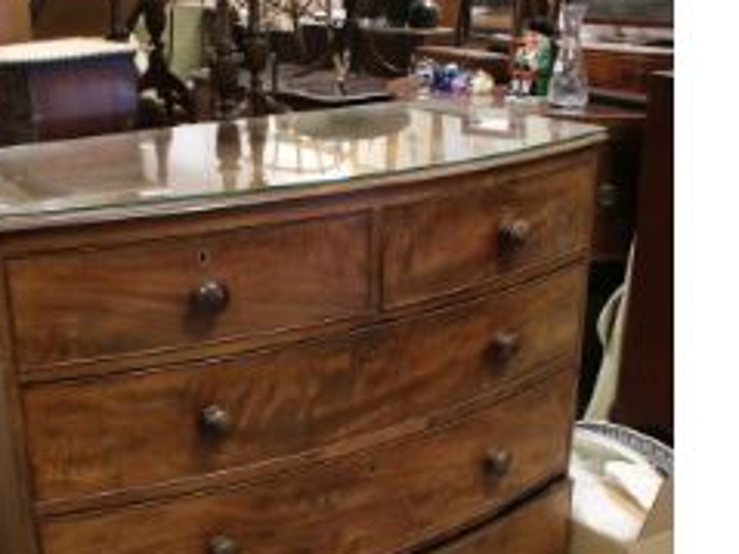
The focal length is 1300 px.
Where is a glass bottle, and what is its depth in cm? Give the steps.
Location: (570, 60)
Edge pixels: (567, 106), (570, 4)
Apparent size = sqrt((570 - 567)^2 + (106 - 4)^2) = 102 px
Physical size: about 21.9 cm
Distance from the camera = focal length * physical size / apparent size = 1300 * 21.9 / 102 = 279.1 cm
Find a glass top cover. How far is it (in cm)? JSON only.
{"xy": [242, 159], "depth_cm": 208.0}
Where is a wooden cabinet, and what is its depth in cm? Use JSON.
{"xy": [255, 416], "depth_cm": 200.7}
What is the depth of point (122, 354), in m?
1.879
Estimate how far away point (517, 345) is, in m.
2.289
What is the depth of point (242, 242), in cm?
189.8
